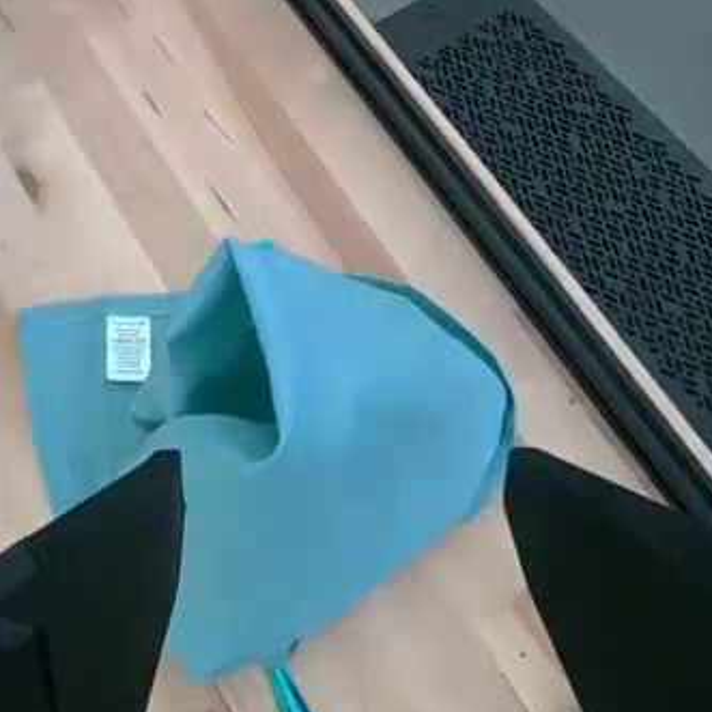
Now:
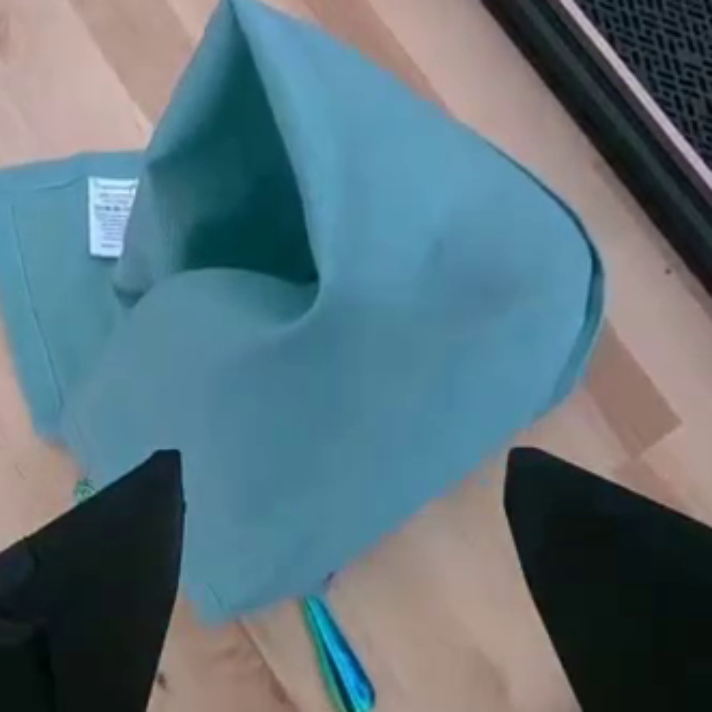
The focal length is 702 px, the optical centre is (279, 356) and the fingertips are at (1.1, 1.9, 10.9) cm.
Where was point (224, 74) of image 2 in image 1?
[222, 287]
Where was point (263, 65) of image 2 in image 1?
[248, 290]
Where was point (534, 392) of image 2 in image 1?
[455, 500]
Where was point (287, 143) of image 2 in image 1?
[263, 341]
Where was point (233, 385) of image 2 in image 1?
[220, 502]
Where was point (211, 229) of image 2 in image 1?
[210, 383]
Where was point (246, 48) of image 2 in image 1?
[237, 276]
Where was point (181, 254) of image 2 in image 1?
[186, 402]
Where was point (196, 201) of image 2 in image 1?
[199, 365]
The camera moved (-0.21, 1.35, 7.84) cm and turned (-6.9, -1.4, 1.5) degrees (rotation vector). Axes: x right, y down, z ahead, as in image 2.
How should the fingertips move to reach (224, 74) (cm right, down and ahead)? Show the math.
In image 1: (222, 287)
Lens distortion: small
Without the rotation = (222, 287) rotated by (6.9, 1.4, -1.5) degrees = (235, 202)
Parallax in y = 202 - 74 = 128 px
Pixels from centre = 202 - 356 = -154 px
Depth = (focal length * move down - pixels from centre * move ahead) / parallax = (702 * 1.35 - (-154) * 7.84) / 128 = (947.7 - (-1207.36)) / 128 = 2155.06 / 128 = 16.8 cm
Right of the camera = (x - centre x) * depth / focal length = (224 - 279) * 16.8 / 702 = -1.3 cm
Down from the camera = (y - centre y) * depth / focal length = (74 - 356) * 16.8 / 702 = -6.7 cm
Offset = (right, down, depth) - fingertips = (-1.3, -6.7, 16.8) - (1.1, 1.9, 10.9) = (-2.4, -8.6, 5.9) cm
Is that point where the fingertips would close? no
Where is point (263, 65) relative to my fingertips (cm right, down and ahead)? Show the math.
In image 1: (248, 290)
Lens distortion: small
Without the rotation = (248, 290) rotated by (6.9, 1.4, -1.5) degrees = (262, 204)
Parallax in y = 204 - 65 = 139 px
Pixels from centre = 204 - 356 = -152 px
Depth = (focal length * move down - pixels from centre * move ahead) / parallax = (702 * 1.35 - (-152) * 7.84) / 139 = (947.7 - (-1191.68)) / 139 = 2139.38 / 139 = 15.4 cm
Right of the camera = (x - centre x) * depth / focal length = (263 - 279) * 15.4 / 702 = -0.4 cm
Down from the camera = (y - centre y) * depth / focal length = (65 - 356) * 15.4 / 702 = -6.4 cm
Offset = (right, down, depth) - fingertips = (-0.4, -6.4, 15.4) - (1.1, 1.9, 10.9) = (-1.5, -8.3, 4.5) cm
Is that point where the fingertips would close? no
